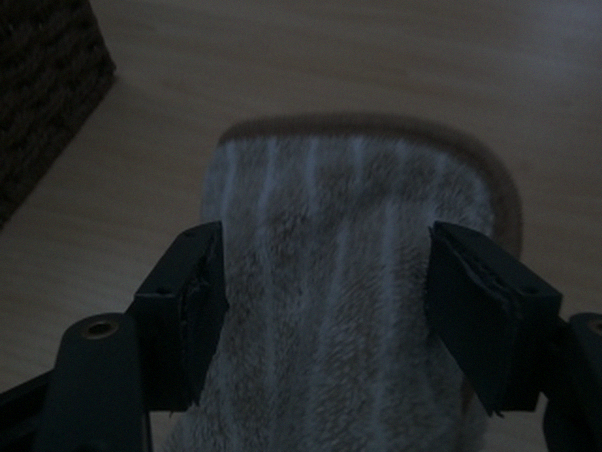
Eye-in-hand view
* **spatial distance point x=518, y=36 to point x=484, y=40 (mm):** 25
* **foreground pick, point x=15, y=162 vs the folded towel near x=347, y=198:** folded towel near x=347, y=198
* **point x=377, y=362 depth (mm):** 104
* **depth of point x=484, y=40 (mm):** 282
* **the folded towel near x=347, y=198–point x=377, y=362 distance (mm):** 72
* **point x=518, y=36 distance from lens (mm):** 285
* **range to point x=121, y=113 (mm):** 232
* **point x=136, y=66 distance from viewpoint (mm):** 258
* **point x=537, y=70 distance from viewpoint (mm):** 263
